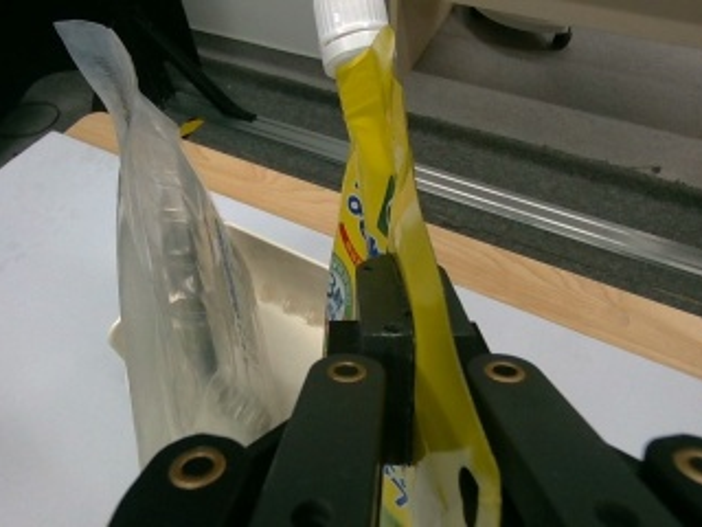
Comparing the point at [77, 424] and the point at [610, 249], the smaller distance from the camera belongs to the point at [77, 424].
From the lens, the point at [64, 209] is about 53 centimeters away.
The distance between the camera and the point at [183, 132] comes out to 155 centimeters.
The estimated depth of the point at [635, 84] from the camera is 148 centimeters.
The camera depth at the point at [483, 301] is 43 centimeters.
